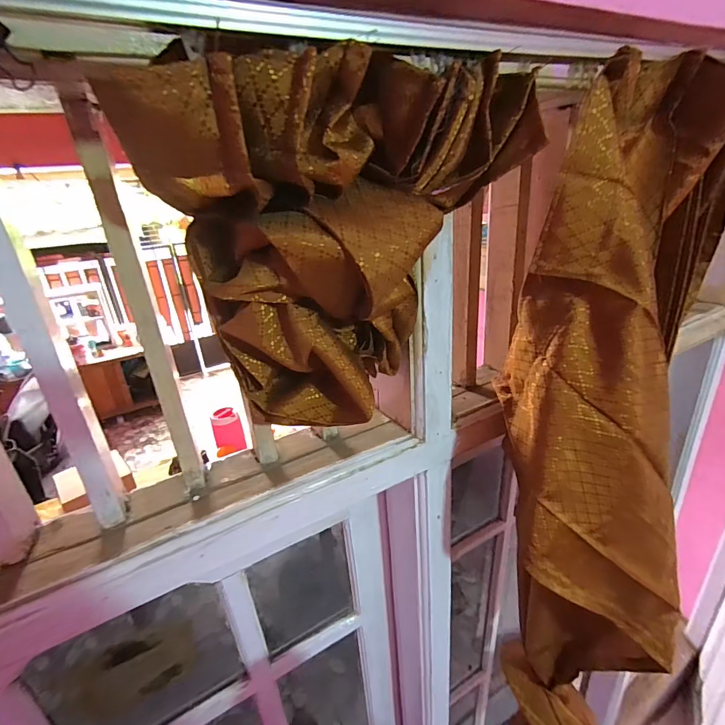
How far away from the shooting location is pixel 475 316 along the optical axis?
44.7 cm

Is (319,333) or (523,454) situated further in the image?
(523,454)

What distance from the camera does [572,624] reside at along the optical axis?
1.813 ft

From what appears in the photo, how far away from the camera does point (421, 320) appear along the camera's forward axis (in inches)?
13.89

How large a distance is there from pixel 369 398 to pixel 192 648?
0.389m

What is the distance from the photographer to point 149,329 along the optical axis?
0.291 metres

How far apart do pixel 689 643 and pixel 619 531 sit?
224.9 cm

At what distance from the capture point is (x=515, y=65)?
0.849 ft

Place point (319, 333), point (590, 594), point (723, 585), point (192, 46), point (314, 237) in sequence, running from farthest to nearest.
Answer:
point (723, 585), point (590, 594), point (319, 333), point (314, 237), point (192, 46)

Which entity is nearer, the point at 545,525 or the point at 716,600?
the point at 545,525

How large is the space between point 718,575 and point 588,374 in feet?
6.633

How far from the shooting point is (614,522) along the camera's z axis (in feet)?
1.133

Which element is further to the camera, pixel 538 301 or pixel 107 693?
pixel 107 693

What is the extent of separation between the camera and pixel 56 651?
37.3 centimetres

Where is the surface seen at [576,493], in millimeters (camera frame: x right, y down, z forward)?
(185, 113, 339)

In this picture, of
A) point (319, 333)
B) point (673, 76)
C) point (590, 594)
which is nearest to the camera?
point (319, 333)

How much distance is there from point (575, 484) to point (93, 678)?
51.3cm

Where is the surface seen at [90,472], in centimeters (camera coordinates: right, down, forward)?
(-20.9, 8.5, 30.2)

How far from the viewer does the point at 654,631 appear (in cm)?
42.0

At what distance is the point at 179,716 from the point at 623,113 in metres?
0.753

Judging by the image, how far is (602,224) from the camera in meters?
0.301

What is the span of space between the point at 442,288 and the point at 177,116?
0.237 metres

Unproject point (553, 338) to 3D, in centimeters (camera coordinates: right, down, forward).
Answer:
(16.1, -2.0, 33.2)
